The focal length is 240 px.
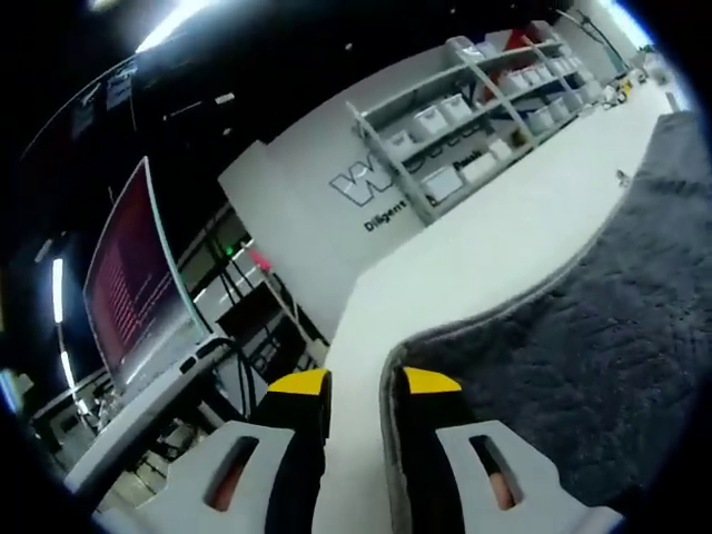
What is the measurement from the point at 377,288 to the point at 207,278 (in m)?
3.900

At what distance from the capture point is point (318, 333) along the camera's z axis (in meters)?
2.690

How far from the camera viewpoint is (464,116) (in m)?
1.811

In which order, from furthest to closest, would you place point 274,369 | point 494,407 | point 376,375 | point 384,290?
1. point 274,369
2. point 384,290
3. point 376,375
4. point 494,407

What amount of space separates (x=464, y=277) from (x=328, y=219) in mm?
2490

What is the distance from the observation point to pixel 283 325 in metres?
2.414

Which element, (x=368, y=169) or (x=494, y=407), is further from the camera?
(x=368, y=169)

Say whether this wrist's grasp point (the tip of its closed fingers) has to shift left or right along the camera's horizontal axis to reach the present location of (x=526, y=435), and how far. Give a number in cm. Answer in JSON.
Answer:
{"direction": "right", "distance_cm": 8.5}

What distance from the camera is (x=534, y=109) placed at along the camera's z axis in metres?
2.230

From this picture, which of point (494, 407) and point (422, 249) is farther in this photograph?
point (422, 249)

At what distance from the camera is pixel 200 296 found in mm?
3472

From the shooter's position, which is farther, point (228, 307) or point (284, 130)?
point (228, 307)

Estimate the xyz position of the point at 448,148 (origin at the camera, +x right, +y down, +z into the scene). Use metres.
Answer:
(1.072, -1.422, 2.471)

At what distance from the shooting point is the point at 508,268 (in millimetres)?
230

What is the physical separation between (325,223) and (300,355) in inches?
59.64

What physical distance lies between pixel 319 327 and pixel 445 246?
7.872 feet

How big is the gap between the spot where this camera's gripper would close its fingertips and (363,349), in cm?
19.7

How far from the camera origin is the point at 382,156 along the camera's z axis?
247.4cm

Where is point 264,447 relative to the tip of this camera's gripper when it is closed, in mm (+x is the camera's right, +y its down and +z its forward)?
(-27, 6, -72)

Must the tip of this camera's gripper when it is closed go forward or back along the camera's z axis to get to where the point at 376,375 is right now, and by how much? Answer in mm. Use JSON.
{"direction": "forward", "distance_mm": 103}

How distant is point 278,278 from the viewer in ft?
8.254

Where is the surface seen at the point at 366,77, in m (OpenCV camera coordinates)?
(0.081, -2.522, 2.421)

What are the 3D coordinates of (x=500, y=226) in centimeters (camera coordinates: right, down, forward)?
(24.7, -7.0, 36.3)

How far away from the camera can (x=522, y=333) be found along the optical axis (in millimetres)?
134

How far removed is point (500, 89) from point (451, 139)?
1116 mm

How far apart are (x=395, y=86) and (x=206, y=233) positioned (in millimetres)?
3493

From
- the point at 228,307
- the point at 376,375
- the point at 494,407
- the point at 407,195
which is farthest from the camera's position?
the point at 228,307
